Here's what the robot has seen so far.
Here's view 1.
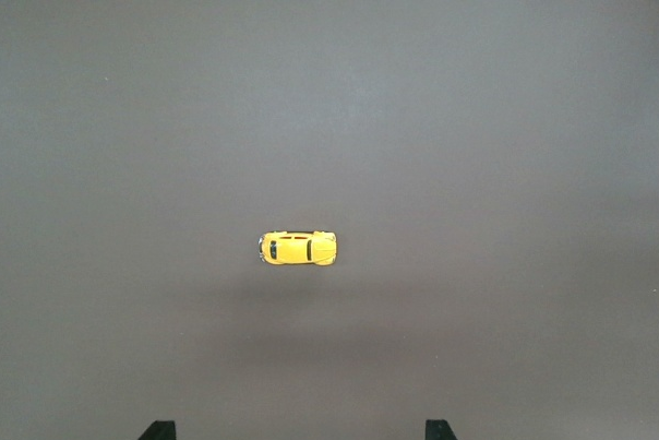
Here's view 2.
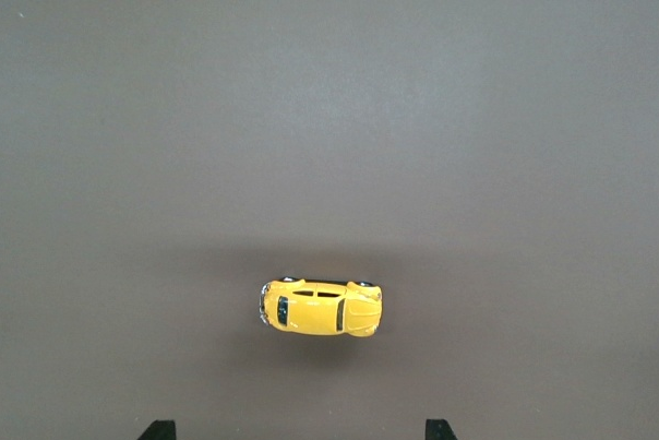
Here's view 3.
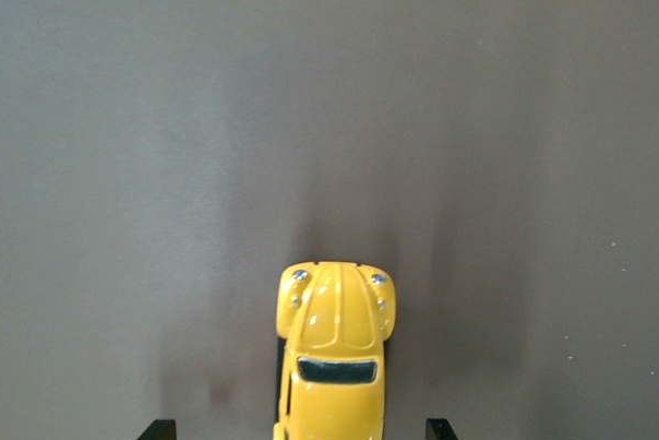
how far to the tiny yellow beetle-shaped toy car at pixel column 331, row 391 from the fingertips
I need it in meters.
0.024 meters
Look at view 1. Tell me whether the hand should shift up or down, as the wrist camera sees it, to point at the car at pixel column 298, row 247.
up
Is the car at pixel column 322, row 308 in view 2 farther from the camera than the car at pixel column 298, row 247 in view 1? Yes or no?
no
